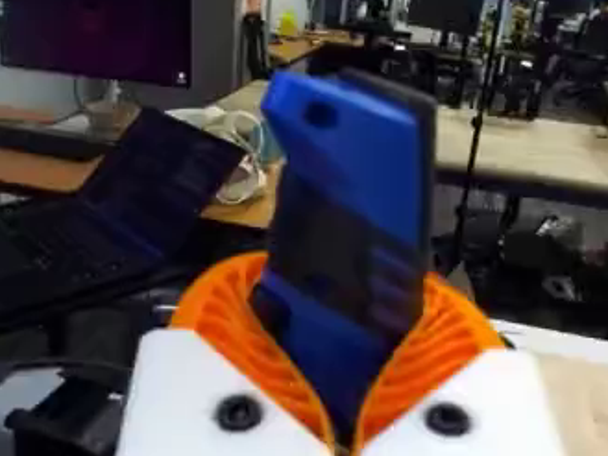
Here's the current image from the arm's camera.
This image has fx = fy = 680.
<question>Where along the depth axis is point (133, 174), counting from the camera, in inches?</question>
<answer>42.1 inches</answer>
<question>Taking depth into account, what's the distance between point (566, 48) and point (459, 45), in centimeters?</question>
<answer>89.8 centimeters</answer>
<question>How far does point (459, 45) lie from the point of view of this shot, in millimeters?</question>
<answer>4486 millimeters</answer>
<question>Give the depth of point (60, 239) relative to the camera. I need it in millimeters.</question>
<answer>985 millimeters</answer>
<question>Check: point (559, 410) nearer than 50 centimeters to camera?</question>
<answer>No</answer>
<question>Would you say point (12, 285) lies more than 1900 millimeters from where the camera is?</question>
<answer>No</answer>
